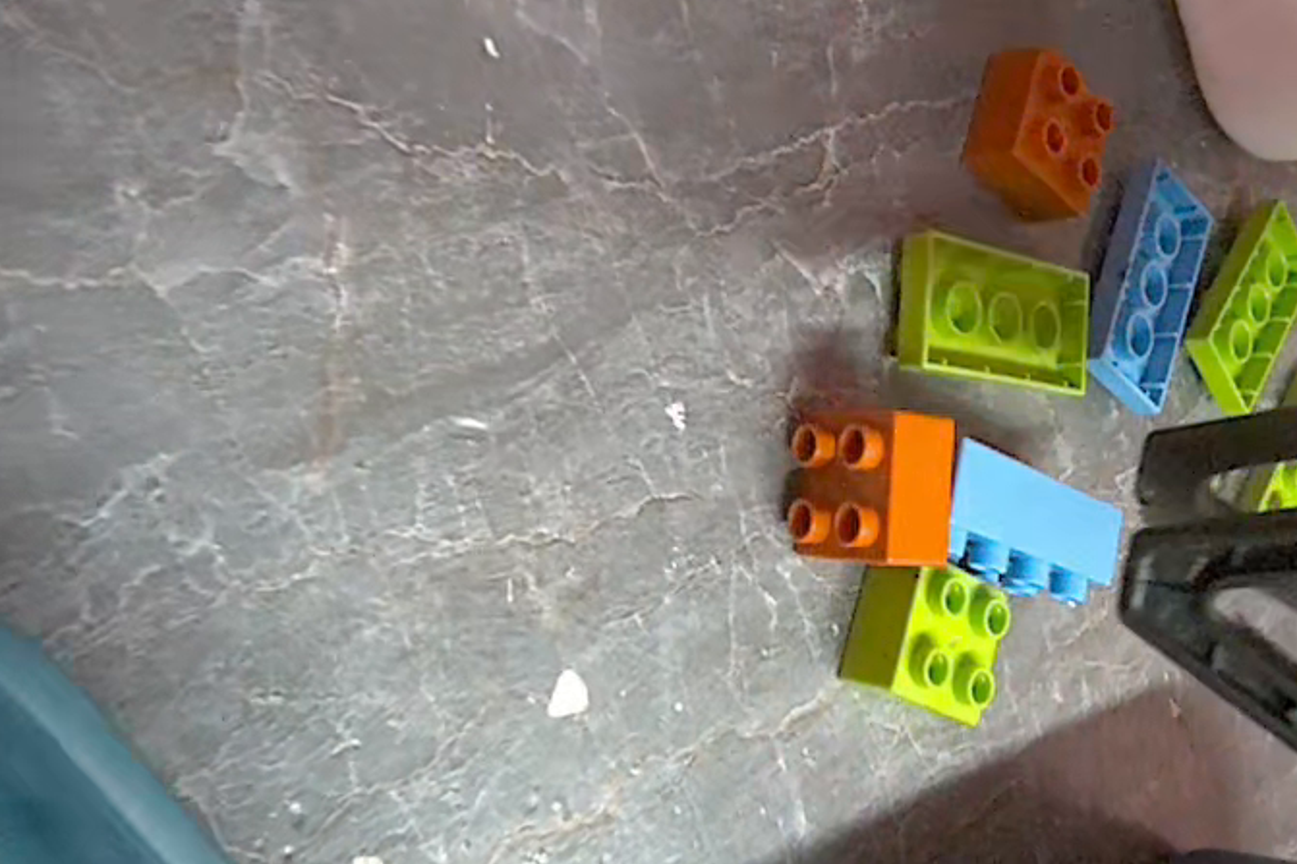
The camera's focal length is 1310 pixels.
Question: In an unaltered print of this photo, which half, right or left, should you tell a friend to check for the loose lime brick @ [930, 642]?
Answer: right

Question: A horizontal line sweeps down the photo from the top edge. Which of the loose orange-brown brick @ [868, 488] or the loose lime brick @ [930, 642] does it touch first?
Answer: the loose orange-brown brick

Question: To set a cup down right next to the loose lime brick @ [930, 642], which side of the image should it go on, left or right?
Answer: right

